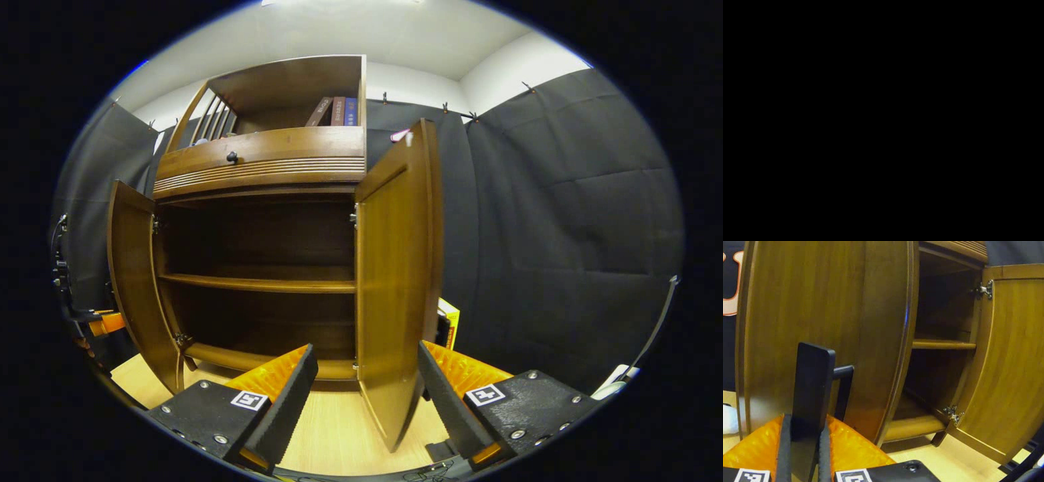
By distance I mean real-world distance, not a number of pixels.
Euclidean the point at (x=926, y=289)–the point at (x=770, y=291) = 66.0 cm
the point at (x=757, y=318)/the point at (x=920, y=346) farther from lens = the point at (x=920, y=346)
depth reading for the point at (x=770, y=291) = 22.8 cm
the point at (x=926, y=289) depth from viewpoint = 75.3 cm
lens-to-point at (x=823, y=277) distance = 16.7 cm
